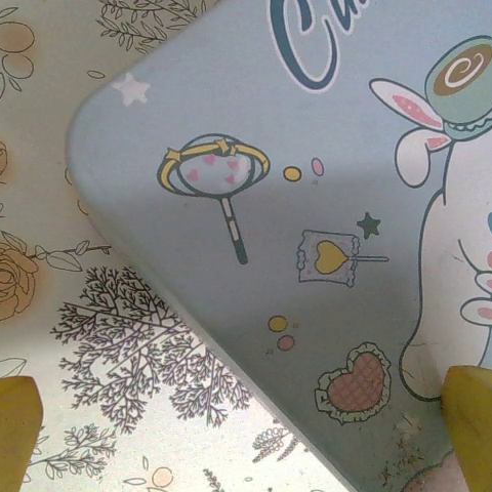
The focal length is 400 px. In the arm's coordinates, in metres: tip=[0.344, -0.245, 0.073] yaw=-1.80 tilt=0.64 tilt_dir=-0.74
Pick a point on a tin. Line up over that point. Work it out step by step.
Tin: pixel (310, 205)
Spot straight below the gripper: (238, 392)
Offset right in the image ≈ 0.010 m
Offset up in the image ≈ 0.041 m
Image right, in the arm's axes = (cos(yaw), sin(yaw)) = (cos(-1.80), sin(-1.80)) = (-0.227, -0.974)
Image up, in the arm's axes = (-sin(yaw), cos(yaw)) = (0.974, -0.227)
Move = offset right × image right + offset up × image up = 0.010 × (-0.227, -0.974) + 0.041 × (0.974, -0.227) = (0.038, -0.019) m
New position = tip + move = (0.344, -0.245) + (0.038, -0.019) = (0.382, -0.264) m
Length of the move = √(0.038² + (-0.019)²) = 0.042 m
Lined up to begin with (within 0.02 m)? 0.042 ≥ 0.02, so no
